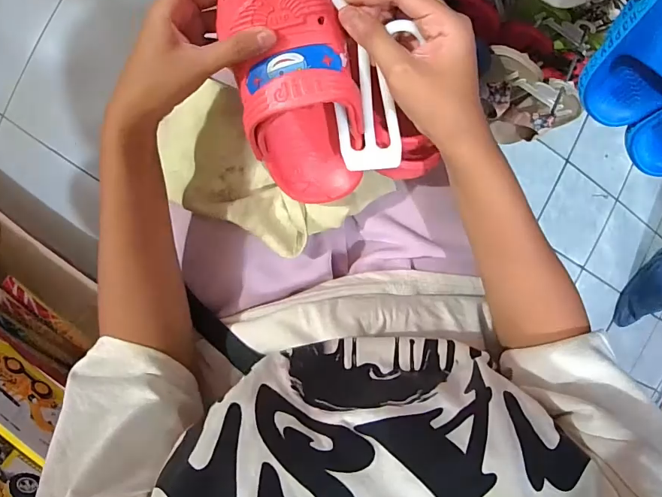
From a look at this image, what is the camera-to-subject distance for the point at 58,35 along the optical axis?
2.525 feet

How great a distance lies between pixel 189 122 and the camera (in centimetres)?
36.6

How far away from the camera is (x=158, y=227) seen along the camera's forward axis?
1.019 ft

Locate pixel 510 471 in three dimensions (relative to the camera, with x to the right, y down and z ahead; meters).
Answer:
(0.089, 0.116, 0.203)

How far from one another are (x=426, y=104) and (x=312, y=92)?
0.067 metres

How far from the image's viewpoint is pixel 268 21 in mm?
247

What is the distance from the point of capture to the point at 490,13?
56.5 centimetres

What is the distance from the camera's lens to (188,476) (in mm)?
214

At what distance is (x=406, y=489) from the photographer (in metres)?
0.208

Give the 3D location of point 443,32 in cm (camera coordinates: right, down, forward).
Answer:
(6.5, -12.2, 23.7)

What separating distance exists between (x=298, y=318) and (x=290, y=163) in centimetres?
11.8

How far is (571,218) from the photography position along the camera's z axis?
1.049 metres

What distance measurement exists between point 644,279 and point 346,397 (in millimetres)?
1147

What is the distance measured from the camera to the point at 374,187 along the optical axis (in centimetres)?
39.8

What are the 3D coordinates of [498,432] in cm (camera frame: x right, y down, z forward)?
(9.0, 10.2, 22.6)
